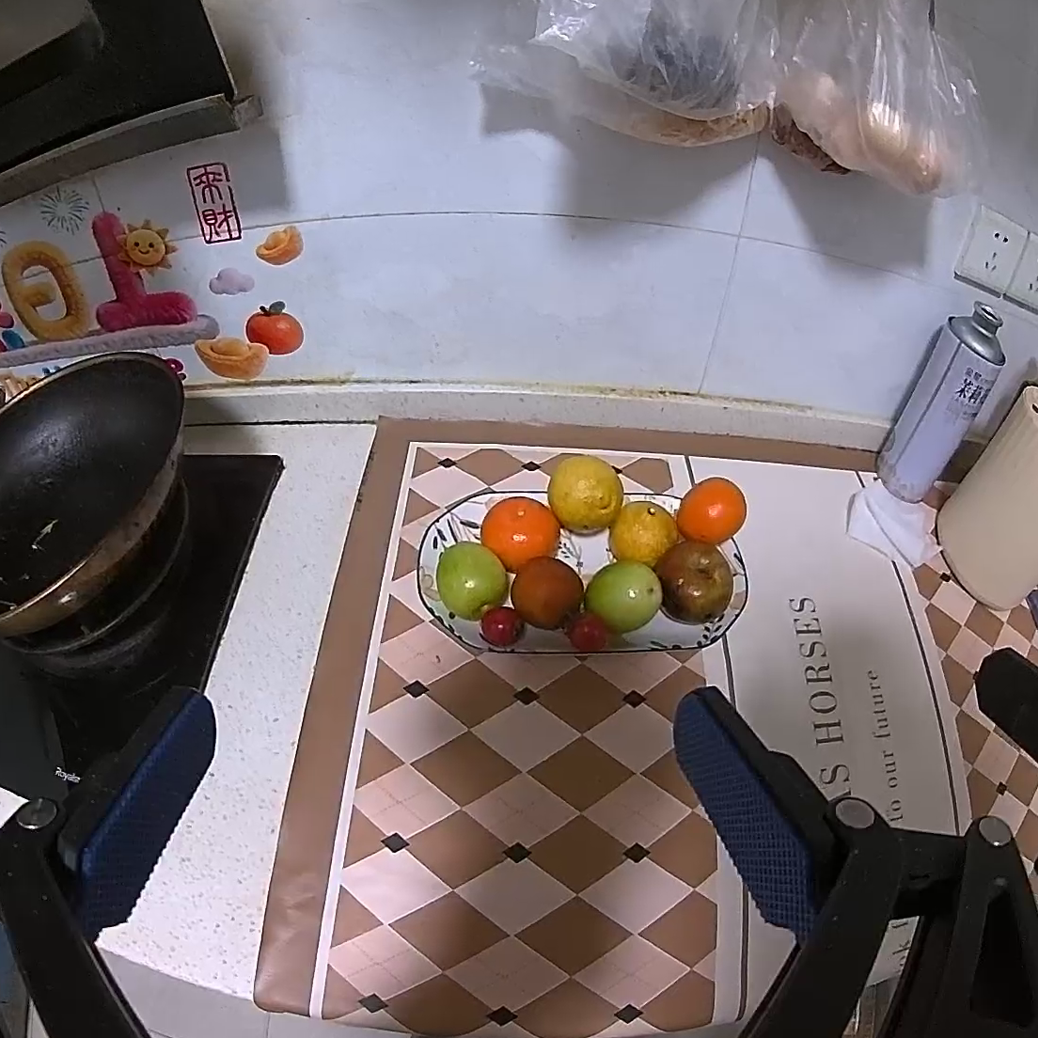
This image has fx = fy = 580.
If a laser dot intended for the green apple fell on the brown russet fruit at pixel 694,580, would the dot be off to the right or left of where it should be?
Right.
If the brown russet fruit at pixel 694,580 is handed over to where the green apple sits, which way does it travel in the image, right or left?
Left.
